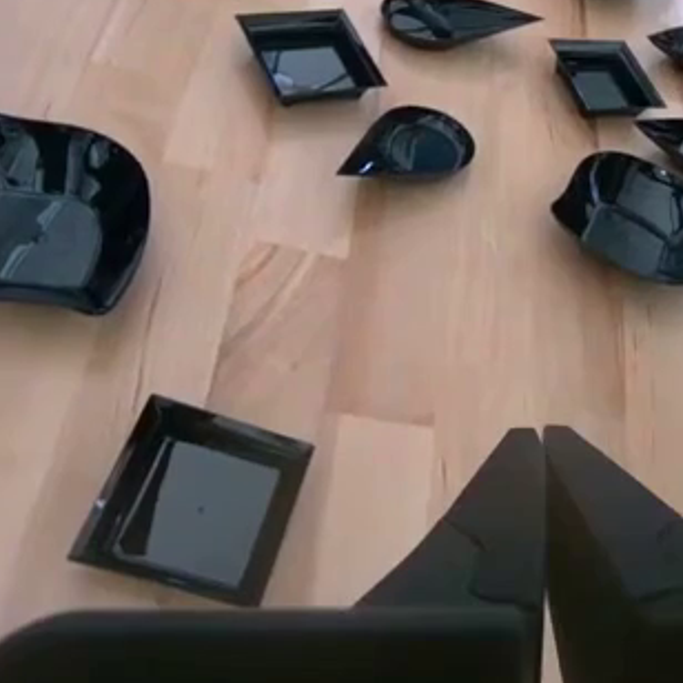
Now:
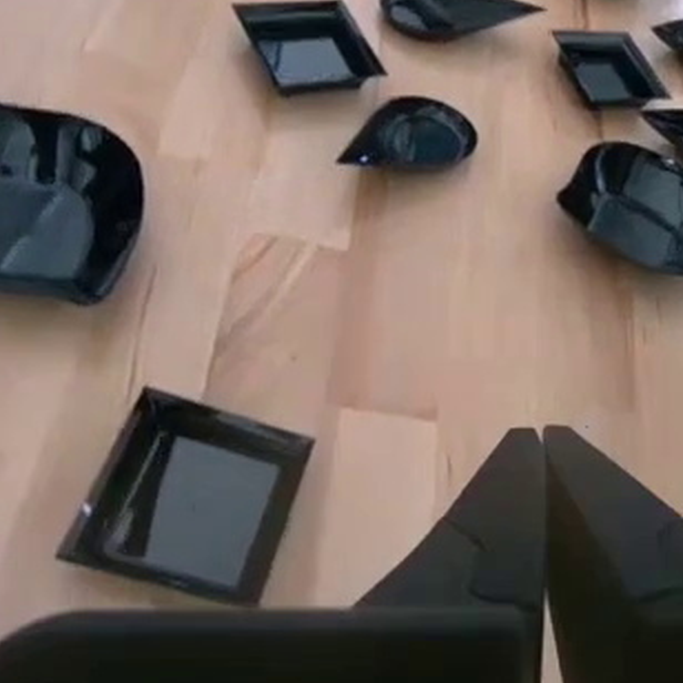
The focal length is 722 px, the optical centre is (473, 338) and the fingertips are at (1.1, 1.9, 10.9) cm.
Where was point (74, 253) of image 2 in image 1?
[82, 264]
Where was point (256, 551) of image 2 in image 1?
[258, 551]
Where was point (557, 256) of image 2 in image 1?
[552, 265]
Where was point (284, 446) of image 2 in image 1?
[284, 451]
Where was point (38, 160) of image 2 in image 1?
[45, 171]
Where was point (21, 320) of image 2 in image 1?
[31, 329]
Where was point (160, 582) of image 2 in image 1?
[166, 582]
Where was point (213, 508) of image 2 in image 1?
[215, 511]
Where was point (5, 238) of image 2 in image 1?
[14, 246]
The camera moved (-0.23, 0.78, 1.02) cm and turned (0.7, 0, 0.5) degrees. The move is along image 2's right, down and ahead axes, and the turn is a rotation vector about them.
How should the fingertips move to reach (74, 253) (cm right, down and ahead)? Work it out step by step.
Match in image 1: (82, 264)
Lens distortion: small
With the camera's turn undone = (82, 264) rotated by (-0.7, 0, -0.5) degrees = (82, 276)
Disparity in y = 276 - 253 = 23 px
Pixels from centre = 276 - 338 = -62 px
Depth = (focal length * move down - pixels from centre * move ahead) / disparity = (722 * 0.78 - (-62) * 1.02) / 23 = (563.16 - (-63.24)) / 23 = 626.4 / 23 = 27.2 cm
Right of the camera = (x - centre x) * depth / focal length = (74 - 473) * 27.2 / 722 = -15.0 cm
Down from the camera = (y - centre y) * depth / focal length = (253 - 338) * 27.2 / 722 = -3.2 cm
Offset = (right, down, depth) - fingertips = (-15.0, -3.2, 27.2) - (1.1, 1.9, 10.9) = (-16.1, -5.1, 16.3) cm
Is that point where the fingertips would close? no
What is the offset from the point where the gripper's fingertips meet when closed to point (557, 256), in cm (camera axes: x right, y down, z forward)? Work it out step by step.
Match in image 1: (552, 265)
Lens distortion: small
With the camera's turn undone = (552, 265) rotated by (-0.7, 0, -0.5) degrees = (551, 273)
Disparity in y = 273 - 256 = 17 px
Pixels from centre = 273 - 338 = -65 px
Depth = (focal length * move down - pixels from centre * move ahead) / disparity = (722 * 0.78 - (-65) * 1.02) / 17 = (563.16 - (-66.3)) / 17 = 629.46 / 17 = 37.0 cm
Right of the camera = (x - centre x) * depth / focal length = (557 - 473) * 37.0 / 722 = 4.3 cm
Down from the camera = (y - centre y) * depth / focal length = (256 - 338) * 37.0 / 722 = -4.2 cm
Offset = (right, down, depth) - fingertips = (4.3, -4.2, 37.0) - (1.1, 1.9, 10.9) = (3.2, -6.1, 26.1) cm
Is that point where the fingertips would close? no
